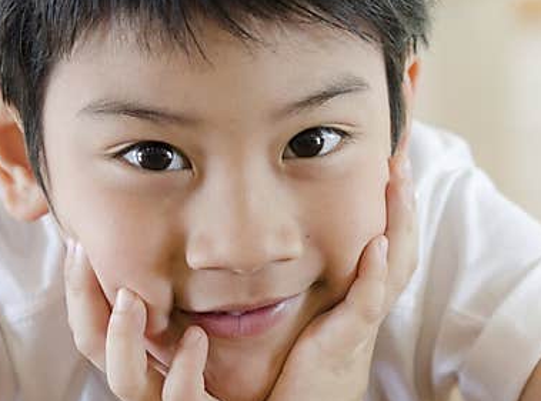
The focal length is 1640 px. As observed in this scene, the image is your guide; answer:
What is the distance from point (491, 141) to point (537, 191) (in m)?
0.54

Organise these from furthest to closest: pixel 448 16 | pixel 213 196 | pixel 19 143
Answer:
pixel 448 16, pixel 19 143, pixel 213 196

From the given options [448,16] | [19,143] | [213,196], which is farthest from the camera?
[448,16]

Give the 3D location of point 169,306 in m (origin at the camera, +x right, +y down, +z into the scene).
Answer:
(-0.05, 0.05, 0.76)

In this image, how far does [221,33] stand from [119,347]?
0.49 ft

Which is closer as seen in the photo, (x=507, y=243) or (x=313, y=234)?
(x=313, y=234)

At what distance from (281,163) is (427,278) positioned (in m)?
0.26

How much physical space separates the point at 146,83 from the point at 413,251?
18cm

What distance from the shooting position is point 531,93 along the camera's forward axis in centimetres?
352

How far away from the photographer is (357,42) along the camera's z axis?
2.50 feet

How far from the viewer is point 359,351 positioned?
2.62 ft

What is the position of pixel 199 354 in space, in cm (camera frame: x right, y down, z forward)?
(-3, 7, 75)

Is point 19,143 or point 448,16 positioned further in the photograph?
point 448,16

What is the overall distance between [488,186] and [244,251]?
1.14 feet

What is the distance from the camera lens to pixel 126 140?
73 cm

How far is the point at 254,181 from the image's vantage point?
72cm

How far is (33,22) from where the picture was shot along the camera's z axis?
78 cm

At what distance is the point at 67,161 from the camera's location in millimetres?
769

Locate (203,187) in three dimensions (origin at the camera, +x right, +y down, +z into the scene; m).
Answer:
(-0.03, -0.01, 0.72)

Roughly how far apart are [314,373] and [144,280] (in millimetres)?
99

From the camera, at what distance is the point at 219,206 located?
71cm

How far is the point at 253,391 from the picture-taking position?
0.80m

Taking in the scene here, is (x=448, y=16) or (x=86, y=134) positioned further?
(x=448, y=16)
